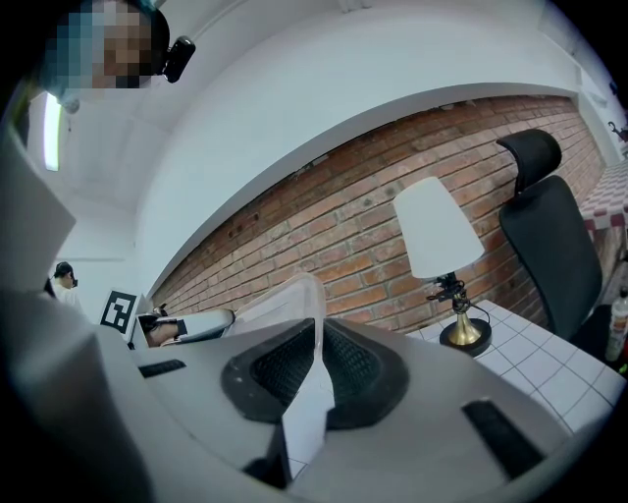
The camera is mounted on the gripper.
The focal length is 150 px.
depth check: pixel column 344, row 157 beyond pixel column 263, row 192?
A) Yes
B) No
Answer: B
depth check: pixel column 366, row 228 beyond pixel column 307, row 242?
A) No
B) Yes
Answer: A
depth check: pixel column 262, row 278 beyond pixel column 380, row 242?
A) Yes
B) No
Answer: A
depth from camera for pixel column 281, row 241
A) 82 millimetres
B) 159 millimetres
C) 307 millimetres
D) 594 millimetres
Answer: D
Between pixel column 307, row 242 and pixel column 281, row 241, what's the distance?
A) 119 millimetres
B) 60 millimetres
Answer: A
